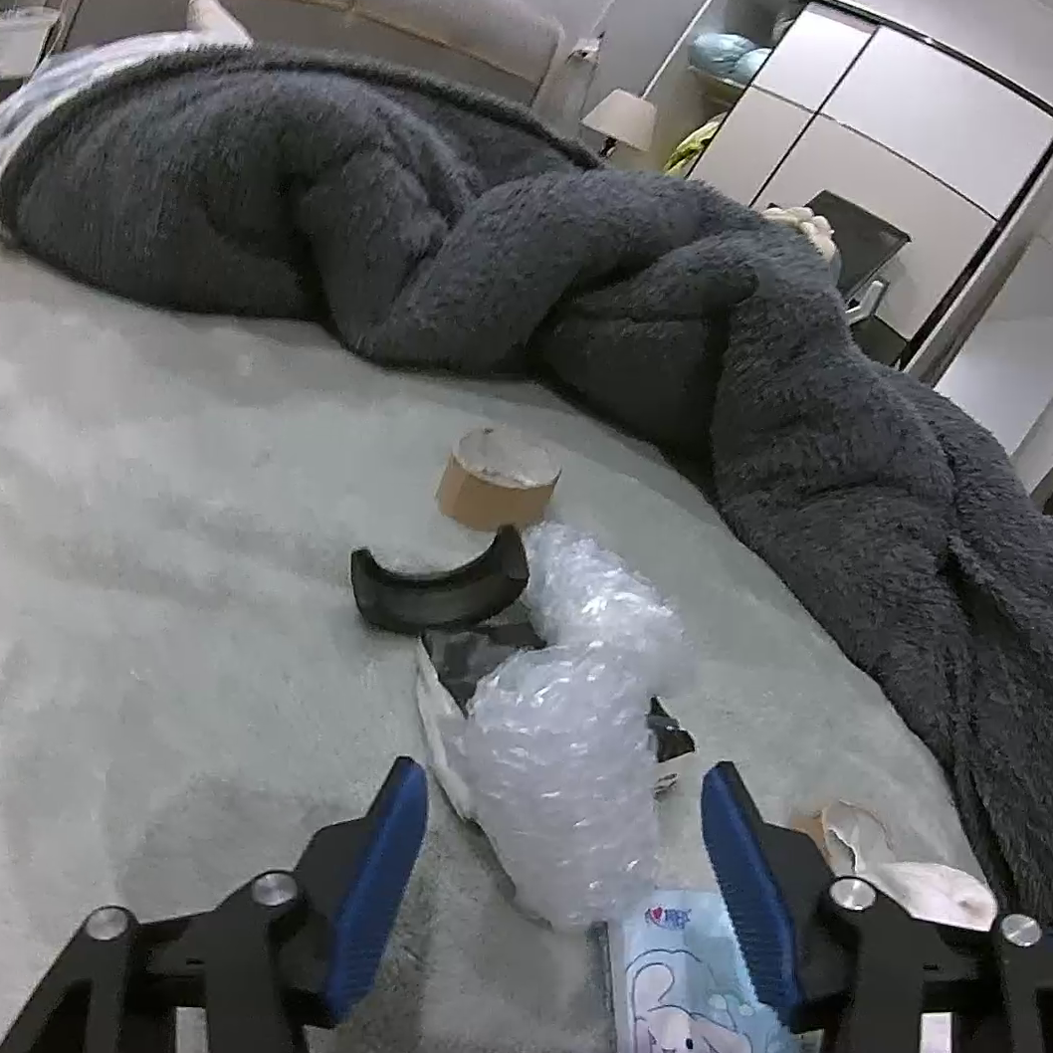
If I drag the blue-and-white wipes packet at (704,1043) straight away from the brown tape roll at (497,478), which way does it move in the image, left or right?
Options: right | left
Answer:
right
If the photo were flipped upside down, which of the blue-and-white wipes packet at (704,1043) or the brown tape roll at (497,478) would end up nearer the bottom edge?
Options: the brown tape roll | the blue-and-white wipes packet
Answer:
the brown tape roll
If a printer prints this photo starting from its top edge, which of the blue-and-white wipes packet at (704,1043) or the brown tape roll at (497,478) gets printed first?
Options: the blue-and-white wipes packet | the brown tape roll
Answer:
the brown tape roll
If objects are stored in an array ordered by image column, with index 0 at the left, which gets index 0: the brown tape roll at (497,478) or the blue-and-white wipes packet at (704,1043)?
Options: the blue-and-white wipes packet | the brown tape roll
Answer:
the brown tape roll
